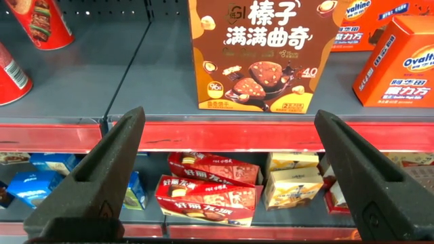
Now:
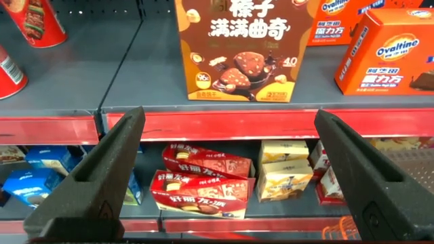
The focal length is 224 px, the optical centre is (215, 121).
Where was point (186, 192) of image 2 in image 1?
[192, 199]
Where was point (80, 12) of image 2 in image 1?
[87, 13]
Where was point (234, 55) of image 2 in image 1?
[249, 65]
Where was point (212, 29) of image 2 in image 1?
[228, 37]
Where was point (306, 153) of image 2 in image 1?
[316, 161]
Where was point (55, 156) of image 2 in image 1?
[59, 159]
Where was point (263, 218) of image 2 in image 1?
[270, 226]
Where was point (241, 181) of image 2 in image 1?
[248, 189]
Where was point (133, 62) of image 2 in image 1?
[141, 67]
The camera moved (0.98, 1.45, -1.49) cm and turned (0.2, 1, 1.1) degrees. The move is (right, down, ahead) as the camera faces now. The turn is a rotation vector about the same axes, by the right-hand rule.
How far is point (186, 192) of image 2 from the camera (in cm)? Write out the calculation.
Same point in image 1: (192, 199)
Lens distortion: small
Corrected for the turn = (192, 199) rotated by (-0.2, -1, -1.1) degrees = (190, 200)
Shift in y = 200 − 192 = 8 px, too small to triangulate
Estimated depth ≈ 52.8 cm
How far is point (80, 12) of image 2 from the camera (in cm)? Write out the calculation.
Same point in image 1: (87, 13)
Lens distortion: small
Corrected for the turn = (87, 13) rotated by (-0.2, -1, -1.1) degrees = (80, 15)
Shift in y = 15 − 12 = 3 px, too small to triangulate
Estimated depth ≈ 49.9 cm
